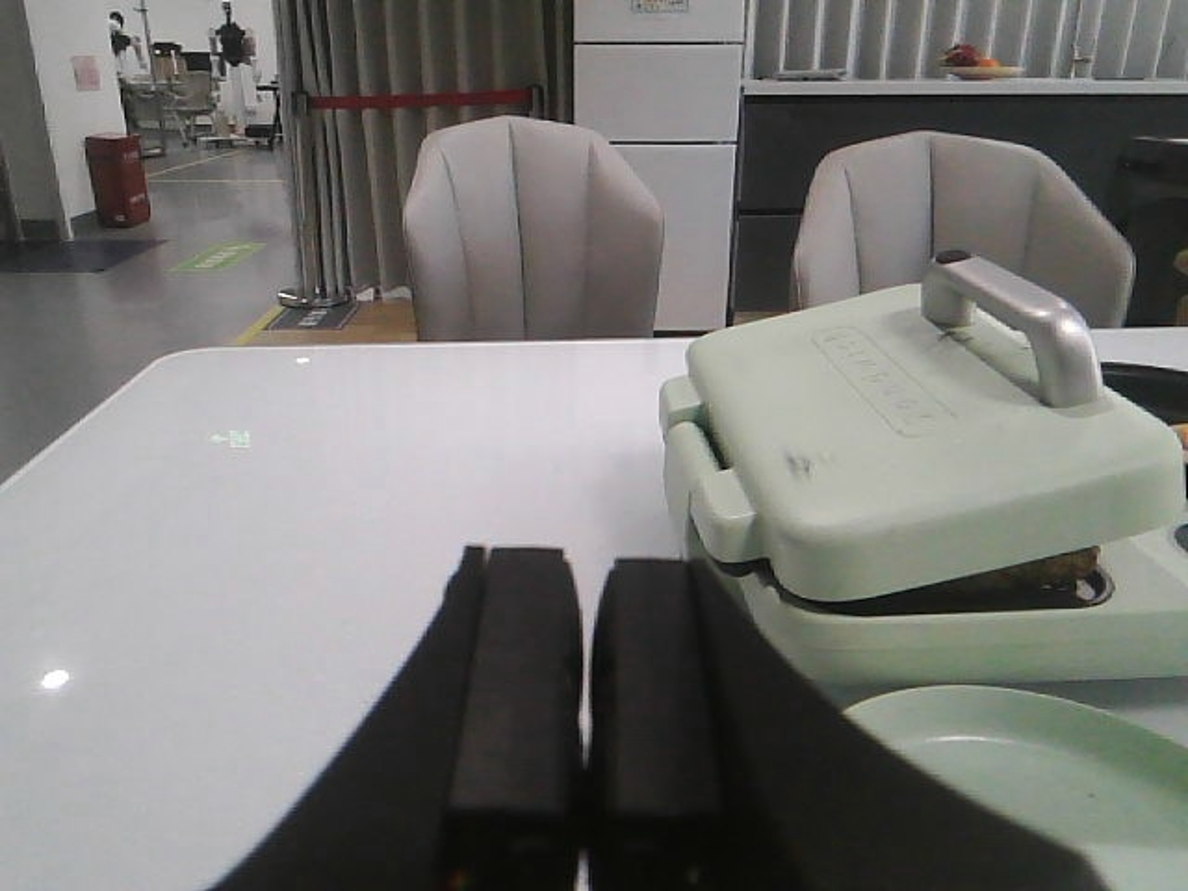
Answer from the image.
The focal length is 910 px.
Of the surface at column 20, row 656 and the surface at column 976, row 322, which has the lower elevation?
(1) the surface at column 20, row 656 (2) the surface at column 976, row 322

1

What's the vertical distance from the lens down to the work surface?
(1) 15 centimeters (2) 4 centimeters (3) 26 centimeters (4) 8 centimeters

3

